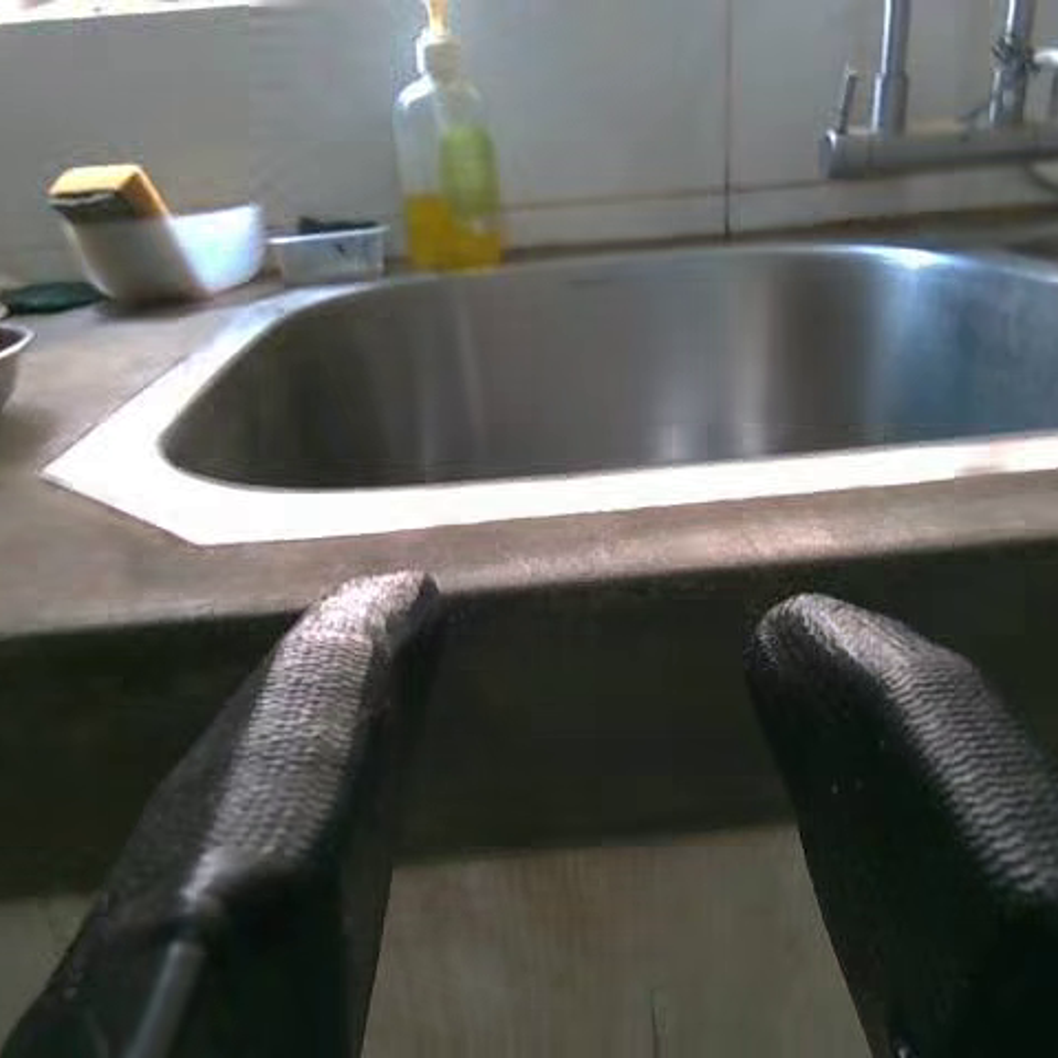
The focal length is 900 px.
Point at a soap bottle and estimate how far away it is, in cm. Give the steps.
Position in the image: (446, 162)
Edges: (395, 139), (490, 132)
Size in the image = √((490 - 395)² + (139 - 132)²) = 95 px
Physical size ≈ 6.7 cm
Distance = focal length · physical size / size in the image = 900 · 6.7 / 95 = 63.5 cm
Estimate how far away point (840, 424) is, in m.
0.64
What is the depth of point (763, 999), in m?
0.28
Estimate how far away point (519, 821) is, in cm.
21.9
